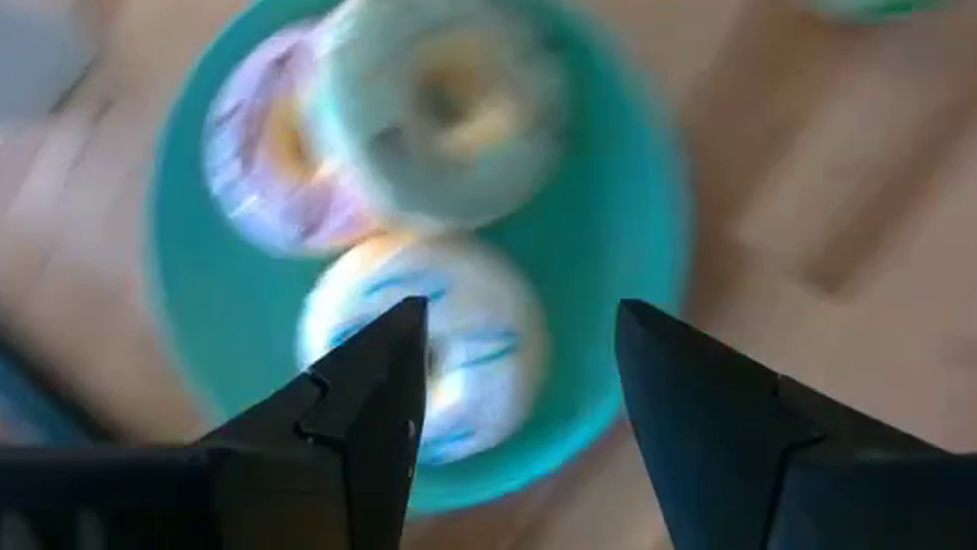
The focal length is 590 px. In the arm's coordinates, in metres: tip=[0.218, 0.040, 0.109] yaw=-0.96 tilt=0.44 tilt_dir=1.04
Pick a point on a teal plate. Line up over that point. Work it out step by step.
Teal plate: pixel (594, 241)
Going straight down, the gripper lands at: (564, 296)
Offset right in the image ≈ 0.012 m
Offset up in the image ≈ 0.020 m
Image right, in the arm's axes = (cos(yaw), sin(yaw)) = (cos(-0.96), sin(-0.96)) = (0.574, -0.819)
Image up, in the arm's axes = (-sin(yaw), cos(yaw)) = (0.819, 0.574)
Move = offset right × image right + offset up × image up = 0.012 × (0.574, -0.819) + 0.020 × (0.819, 0.574) = (0.023, 0.002) m
Target = tip + move = (0.218, 0.040) + (0.023, 0.002) = (0.241, 0.042) m
Distance to move = √(0.023² + 0.002²) = 0.023 m
Lined up before moving (within 0.02 m)? 0.023 ≥ 0.02, so no
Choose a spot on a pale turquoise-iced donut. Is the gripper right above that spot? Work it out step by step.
Pale turquoise-iced donut: pixel (435, 88)
Going straight down, the gripper lands at: (564, 296)
Offset right in the image ≈ -0.036 m
Offset up in the image ≈ 0.067 m
Image right, in the arm's axes = (cos(yaw), sin(yaw)) = (cos(-0.96), sin(-0.96)) = (0.574, -0.819)
Image up, in the arm's axes = (-sin(yaw), cos(yaw)) = (0.819, 0.574)
Move = offset right × image right + offset up × image up = -0.036 × (0.574, -0.819) + 0.067 × (0.819, 0.574) = (0.034, 0.068) m
Target = tip + move = (0.218, 0.040) + (0.034, 0.068) = (0.252, 0.108) m
Distance to move = √(0.034² + 0.068²) = 0.076 m
Lined up (within 0.02 m)? 0.076 ≥ 0.02, so no
